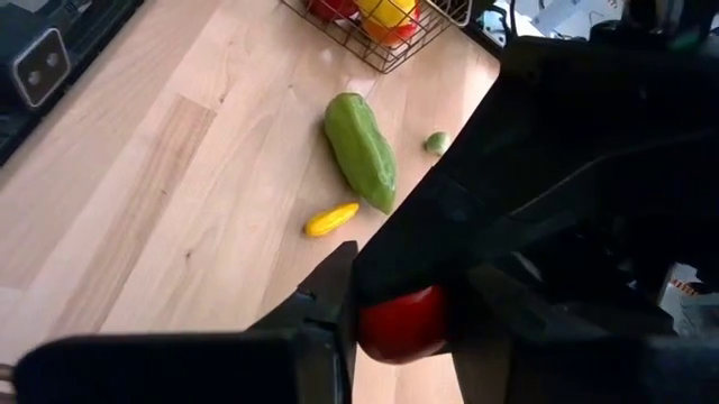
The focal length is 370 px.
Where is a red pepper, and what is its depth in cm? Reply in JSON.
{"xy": [402, 324], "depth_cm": 8.5}
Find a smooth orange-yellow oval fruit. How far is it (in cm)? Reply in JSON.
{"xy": [330, 219], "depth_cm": 33.8}
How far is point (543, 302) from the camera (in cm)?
7.1
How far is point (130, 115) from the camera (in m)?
0.293
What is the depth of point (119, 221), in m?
0.264
